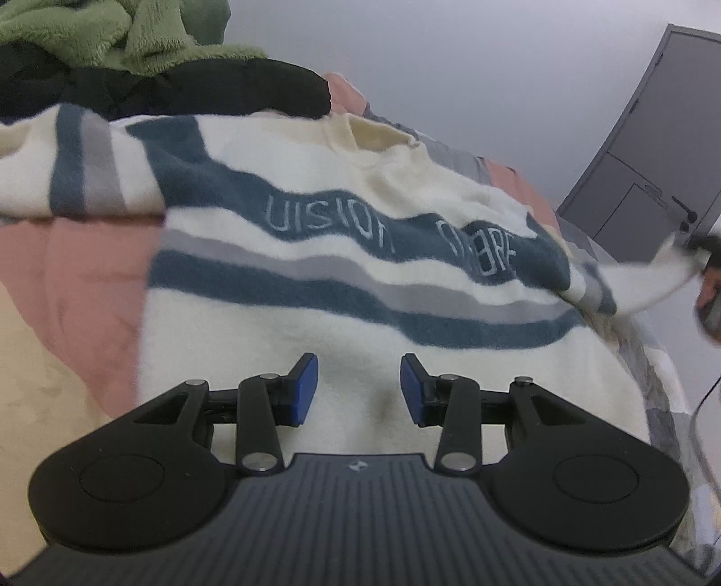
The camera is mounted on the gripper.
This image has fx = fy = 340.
The distance from the camera to the plain pale wall near (473, 76) exceeds that to the spot at (182, 211) by 113.1 centimetres.
The distance from the camera to the spot at (561, 26) exceeds that to the spot at (527, 411) by 100.2 centimetres.
The distance from the camera to the spot at (451, 121) exceeds that to the spot at (352, 228) by 124.5 centimetres.
A straight line from the spot at (352, 228) to the plain pale wall near (473, 76) would be 154.7 centimetres long.
Seen from the camera, the spot at (231, 119) lies at a depth of 33.9 centimetres.
In camera coordinates, the spot at (141, 84) has a depth of 29.5 centimetres.
